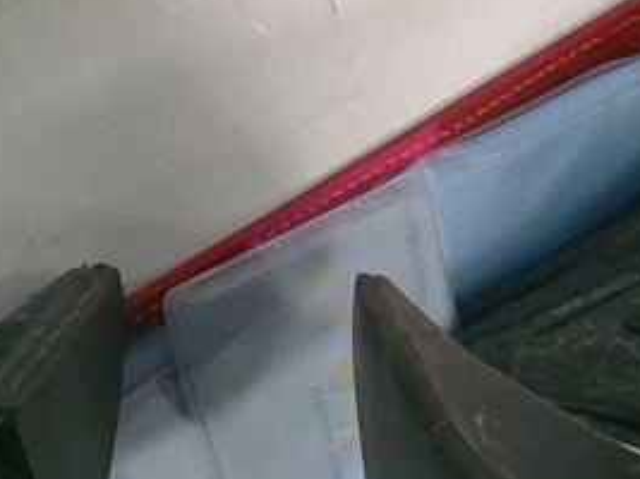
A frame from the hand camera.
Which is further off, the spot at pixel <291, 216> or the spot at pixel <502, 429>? the spot at pixel <291, 216>
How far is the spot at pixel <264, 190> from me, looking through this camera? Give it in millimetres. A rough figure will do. 164 mm
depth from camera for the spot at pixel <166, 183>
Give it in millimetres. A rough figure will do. 153 mm
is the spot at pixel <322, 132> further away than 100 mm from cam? yes
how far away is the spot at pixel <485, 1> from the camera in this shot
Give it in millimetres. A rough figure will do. 173 mm
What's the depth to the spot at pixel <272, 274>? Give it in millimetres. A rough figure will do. 163 mm
